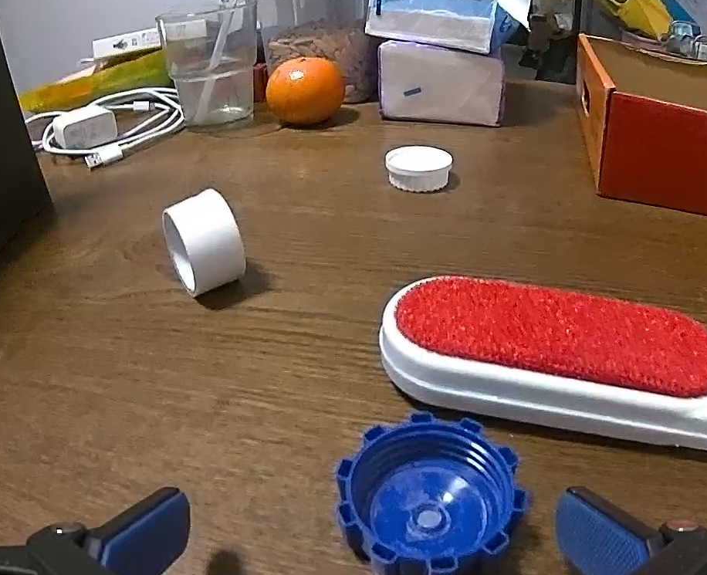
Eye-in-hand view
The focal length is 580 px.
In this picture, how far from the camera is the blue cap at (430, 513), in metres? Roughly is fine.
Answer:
Around 0.16 metres.
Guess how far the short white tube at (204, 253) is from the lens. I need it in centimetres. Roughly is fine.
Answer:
Maybe 24 centimetres.
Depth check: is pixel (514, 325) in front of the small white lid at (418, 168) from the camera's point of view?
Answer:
yep
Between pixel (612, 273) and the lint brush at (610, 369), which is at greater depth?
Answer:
That would be pixel (612, 273).
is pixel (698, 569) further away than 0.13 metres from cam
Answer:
nope
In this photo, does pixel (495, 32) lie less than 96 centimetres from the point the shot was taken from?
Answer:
yep
